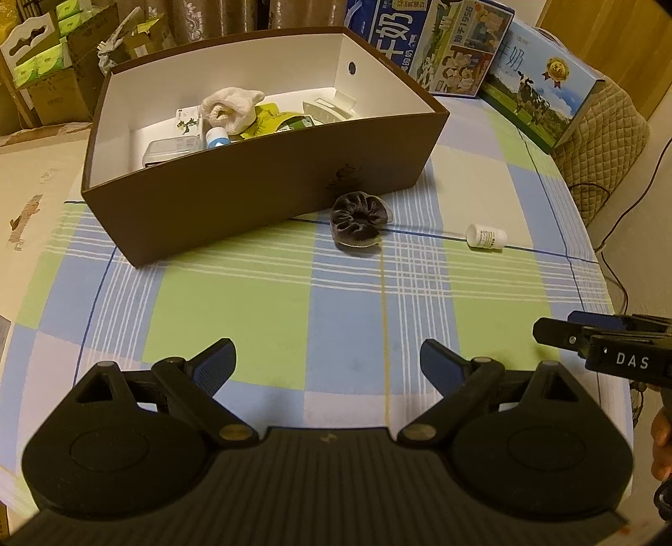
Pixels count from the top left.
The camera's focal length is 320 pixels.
<question>Judging by the image, how wide do you think the scrunchie is? In centimetres, please. Number only.</question>
<answer>5.1</answer>
<question>Roughly how far is the scrunchie at (x=358, y=223) from the brown box at (x=261, y=193) in the actual scene? In centimetres, please. Number only.</question>
<answer>9.2</answer>
<question>I want to know how far the scrunchie is from the camera. In centimetres, please. Number only.</question>
<answer>28.9</answer>
